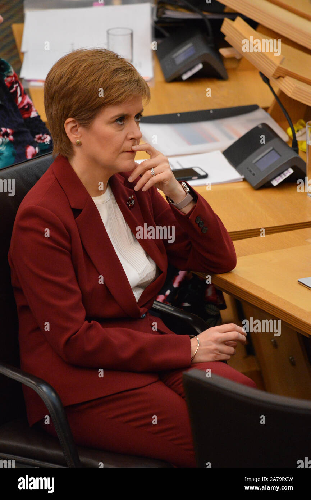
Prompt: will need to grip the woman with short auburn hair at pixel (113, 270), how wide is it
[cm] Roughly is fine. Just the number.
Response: 50

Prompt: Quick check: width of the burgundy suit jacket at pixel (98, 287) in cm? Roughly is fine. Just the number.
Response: 44

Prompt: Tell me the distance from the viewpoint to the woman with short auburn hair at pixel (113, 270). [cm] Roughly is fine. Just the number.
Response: 199

